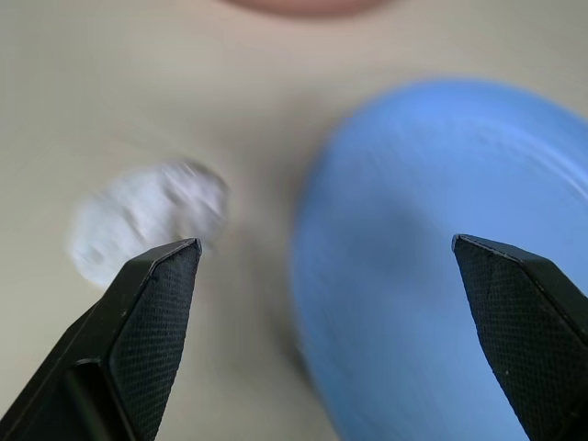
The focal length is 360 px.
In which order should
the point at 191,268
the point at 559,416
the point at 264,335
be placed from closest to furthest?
the point at 559,416
the point at 191,268
the point at 264,335

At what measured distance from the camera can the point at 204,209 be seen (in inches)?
5.88

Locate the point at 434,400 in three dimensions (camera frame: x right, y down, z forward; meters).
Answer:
(0.054, 0.067, 0.134)

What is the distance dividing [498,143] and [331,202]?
4.43 inches

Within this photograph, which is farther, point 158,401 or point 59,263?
point 59,263

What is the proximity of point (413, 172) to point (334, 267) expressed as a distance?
70 millimetres

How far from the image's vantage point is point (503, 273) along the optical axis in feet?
0.257

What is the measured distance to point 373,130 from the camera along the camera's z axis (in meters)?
0.175

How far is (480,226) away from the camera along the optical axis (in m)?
0.183

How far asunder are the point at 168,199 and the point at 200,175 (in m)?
0.022

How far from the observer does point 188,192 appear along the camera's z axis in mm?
142

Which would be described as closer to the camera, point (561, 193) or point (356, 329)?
point (356, 329)

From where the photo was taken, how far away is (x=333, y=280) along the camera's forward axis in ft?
0.479

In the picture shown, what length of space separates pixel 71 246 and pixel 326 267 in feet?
0.329

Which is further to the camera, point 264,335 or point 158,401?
point 264,335

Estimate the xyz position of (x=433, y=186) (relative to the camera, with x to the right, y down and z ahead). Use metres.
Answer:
(0.073, -0.017, 0.183)

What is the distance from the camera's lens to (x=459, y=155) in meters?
0.194

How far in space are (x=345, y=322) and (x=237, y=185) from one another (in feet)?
0.241

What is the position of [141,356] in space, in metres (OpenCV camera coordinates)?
(-0.027, 0.025, 0.066)

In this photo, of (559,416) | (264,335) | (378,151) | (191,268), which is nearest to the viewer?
(559,416)

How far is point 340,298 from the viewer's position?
0.144 metres

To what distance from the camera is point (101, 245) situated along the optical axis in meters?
0.139

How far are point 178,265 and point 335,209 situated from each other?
8.8cm
